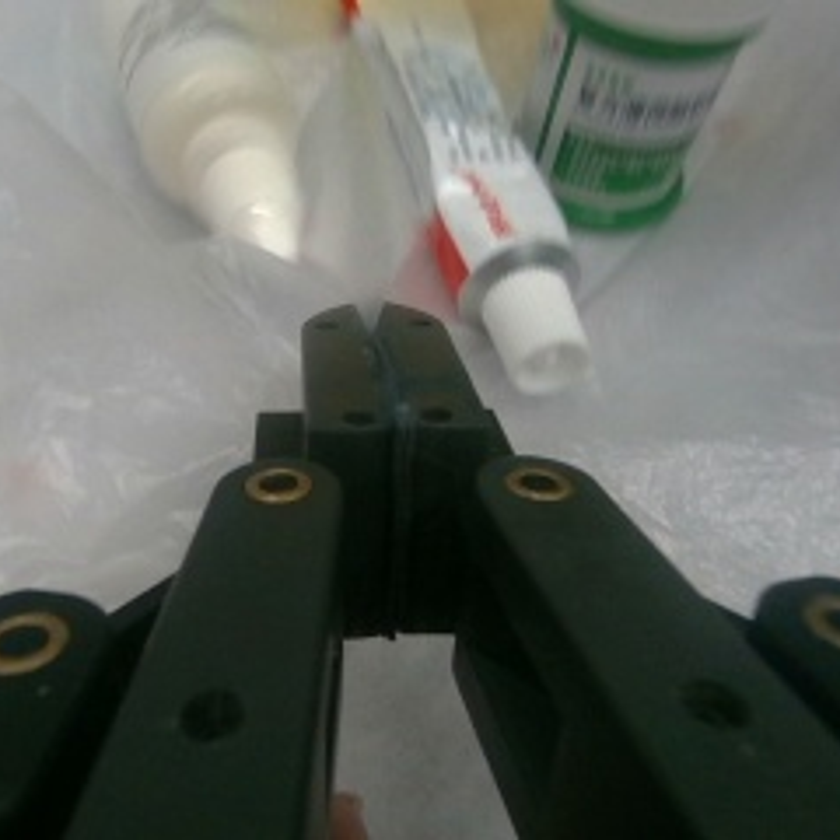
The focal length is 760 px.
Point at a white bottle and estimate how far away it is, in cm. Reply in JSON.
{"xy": [215, 120], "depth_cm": 16.5}
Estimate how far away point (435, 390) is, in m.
0.10
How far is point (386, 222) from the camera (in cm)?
16.3
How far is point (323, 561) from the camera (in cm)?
6.8
